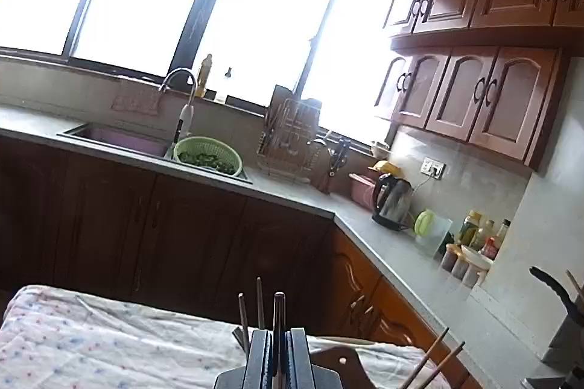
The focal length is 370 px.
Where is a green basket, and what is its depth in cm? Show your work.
Location: (226, 154)
Opposite edges: (175, 145), (242, 163)
Span in the image = sqrt((242 - 175)**2 + (163 - 145)**2) = 69 px
True span ~ 30.3 cm
Depth = focal length * true span / span in the image = 370 * 30.3 / 69 = 162.5 cm
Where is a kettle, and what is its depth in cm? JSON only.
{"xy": [394, 193], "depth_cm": 157.9}
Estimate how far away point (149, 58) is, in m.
1.76
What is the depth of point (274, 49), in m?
1.87
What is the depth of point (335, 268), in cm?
139.1
